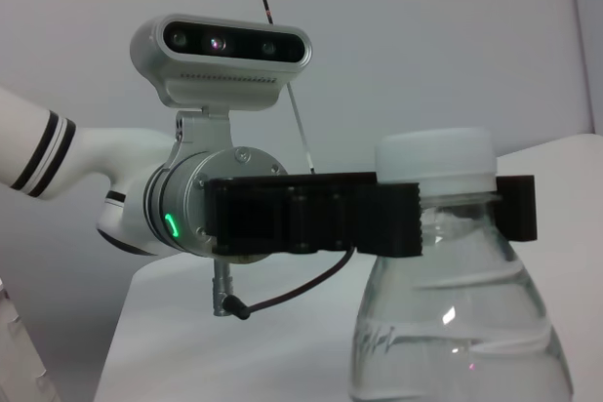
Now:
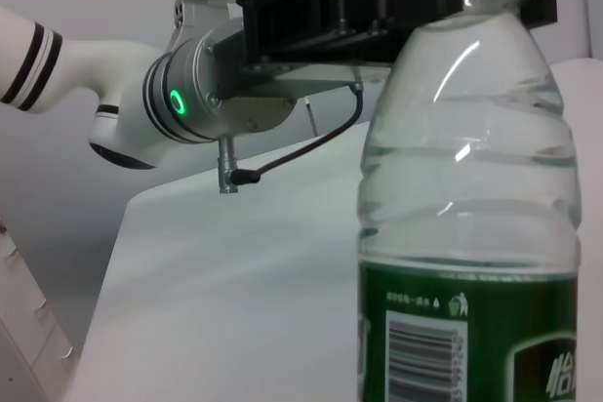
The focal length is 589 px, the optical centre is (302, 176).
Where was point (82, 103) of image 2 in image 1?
[91, 178]
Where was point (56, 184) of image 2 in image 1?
[62, 257]
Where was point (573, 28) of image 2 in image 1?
[574, 104]
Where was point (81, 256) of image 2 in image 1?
[84, 329]
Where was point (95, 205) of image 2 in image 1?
[100, 278]
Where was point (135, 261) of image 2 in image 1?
[138, 339]
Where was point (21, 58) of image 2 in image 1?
[34, 146]
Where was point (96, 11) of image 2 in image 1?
[108, 89]
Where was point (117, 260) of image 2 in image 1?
[120, 337]
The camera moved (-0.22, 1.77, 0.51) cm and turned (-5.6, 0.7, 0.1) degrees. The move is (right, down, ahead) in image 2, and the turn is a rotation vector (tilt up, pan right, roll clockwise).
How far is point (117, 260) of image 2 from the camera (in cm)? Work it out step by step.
Match in image 1: (120, 337)
Lens distortion: small
With the camera's turn undone = (120, 337) rotated by (5.6, -0.7, -0.1) degrees = (116, 277)
Disparity in y = 277 - 260 = 17 px
Pixels from centre = 277 - 176 = 101 px
Depth = (focal length · move down - pixels from centre · move ahead) / disparity = (589 · 1.77 - 101 · 0.51) / 17 = (1042.53 - 51.51) / 17 = 991.02 / 17 = 58.3 cm
